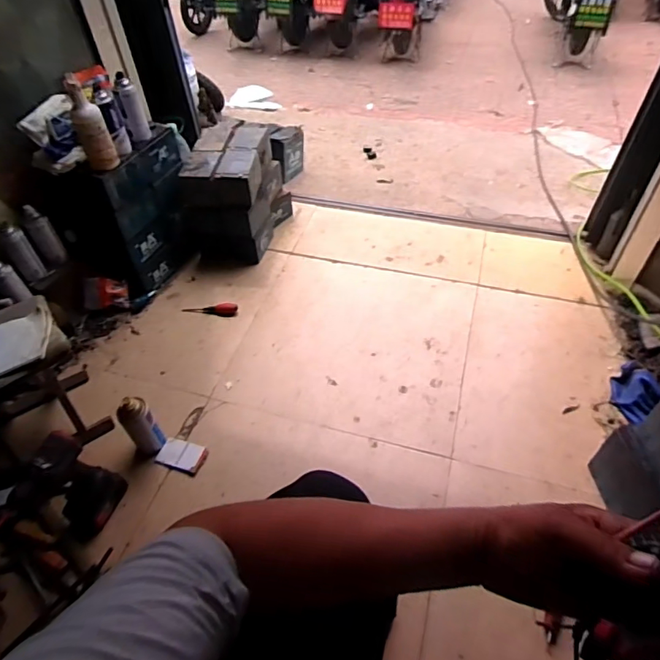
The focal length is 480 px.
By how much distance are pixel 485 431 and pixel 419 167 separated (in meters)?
1.40

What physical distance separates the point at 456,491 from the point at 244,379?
600 millimetres

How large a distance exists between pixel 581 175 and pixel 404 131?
897 mm

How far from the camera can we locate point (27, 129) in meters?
1.16

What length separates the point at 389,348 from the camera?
1333mm

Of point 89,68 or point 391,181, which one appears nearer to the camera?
point 89,68

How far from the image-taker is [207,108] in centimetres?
214.4

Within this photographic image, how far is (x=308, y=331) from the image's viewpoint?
1.40 meters

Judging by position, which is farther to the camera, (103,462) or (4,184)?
(4,184)

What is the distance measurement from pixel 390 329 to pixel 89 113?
0.94m

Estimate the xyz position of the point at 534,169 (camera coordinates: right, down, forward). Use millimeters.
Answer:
(896, -703, 2112)

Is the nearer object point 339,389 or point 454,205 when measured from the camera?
point 339,389

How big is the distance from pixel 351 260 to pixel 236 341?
486mm

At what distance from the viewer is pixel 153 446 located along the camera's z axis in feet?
3.66

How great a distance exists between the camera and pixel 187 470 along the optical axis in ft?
3.63

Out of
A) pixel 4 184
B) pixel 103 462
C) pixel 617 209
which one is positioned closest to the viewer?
pixel 103 462

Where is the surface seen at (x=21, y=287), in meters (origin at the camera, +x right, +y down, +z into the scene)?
(-0.790, -0.109, 1.233)

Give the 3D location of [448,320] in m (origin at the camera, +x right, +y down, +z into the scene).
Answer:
(0.344, -0.028, 1.399)

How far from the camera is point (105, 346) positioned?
4.582ft

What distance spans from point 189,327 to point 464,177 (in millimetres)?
1336

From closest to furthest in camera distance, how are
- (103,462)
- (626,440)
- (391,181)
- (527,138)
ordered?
(626,440), (103,462), (391,181), (527,138)

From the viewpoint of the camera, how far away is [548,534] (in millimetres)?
358

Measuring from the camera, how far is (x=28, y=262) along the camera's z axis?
1293mm
